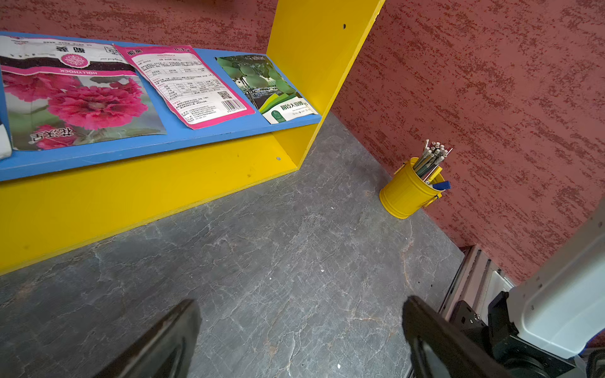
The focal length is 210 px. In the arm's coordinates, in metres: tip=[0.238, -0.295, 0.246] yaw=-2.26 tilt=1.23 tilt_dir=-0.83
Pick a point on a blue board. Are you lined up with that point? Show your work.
Blue board: pixel (240, 125)
Where the gripper would land if lowered vertically: (229, 360)
Error right in the image ≈ -0.053 m, ignoring height (the point only appears right of the landing spot because of the viewpoint)
Error up in the image ≈ 0.235 m
Image right, in the arm's axes = (cos(yaw), sin(yaw)) = (cos(-2.26), sin(-2.26)) = (-0.636, -0.772)
Image up, in the arm's axes = (-sin(yaw), cos(yaw)) = (0.772, -0.636)
Move = error right * image right + error up * image up = -0.053 * (-0.636, -0.772) + 0.235 * (0.772, -0.636) = (0.215, -0.109) m
Target = tip + move = (0.238, -0.295) + (0.215, -0.109) = (0.453, -0.404) m
Length of the move = sqrt(0.215^2 + (-0.109)^2) = 0.241 m
Lined up (within 0.02 m)? 0.241 >= 0.02, so no
